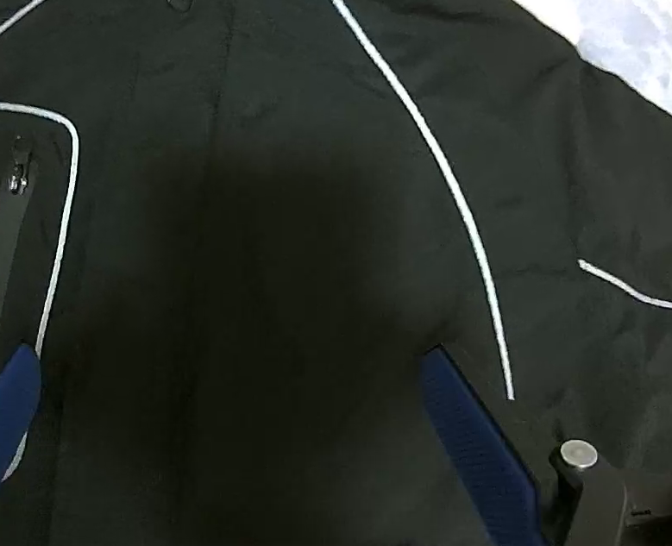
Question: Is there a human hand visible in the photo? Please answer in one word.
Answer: No

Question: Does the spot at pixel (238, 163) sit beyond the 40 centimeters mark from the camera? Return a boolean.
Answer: False

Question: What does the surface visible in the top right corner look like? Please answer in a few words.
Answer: A pale, whitish-blue surface

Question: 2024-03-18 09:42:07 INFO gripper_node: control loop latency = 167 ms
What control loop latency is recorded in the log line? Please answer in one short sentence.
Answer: The recorded control loop latency is 167 ms.

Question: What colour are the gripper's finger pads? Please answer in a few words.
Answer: Dark blue

